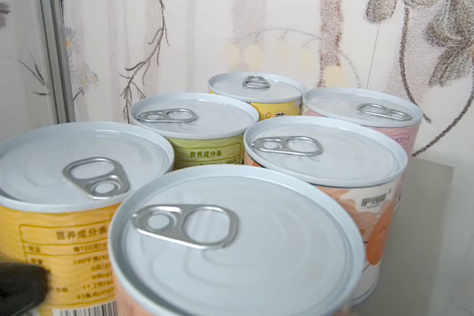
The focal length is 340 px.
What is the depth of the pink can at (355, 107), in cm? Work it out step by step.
True span ~ 7.6 cm
Edge pixels: (311, 90), (417, 131)
Apparent span = sqrt((417 - 311)**2 + (131 - 90)**2) = 114 px
Distance from the camera = focal length * true span / apparent span = 340 * 7.6 / 114 = 22.7 cm
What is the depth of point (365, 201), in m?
0.14
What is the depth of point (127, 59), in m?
0.62
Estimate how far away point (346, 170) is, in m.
0.15
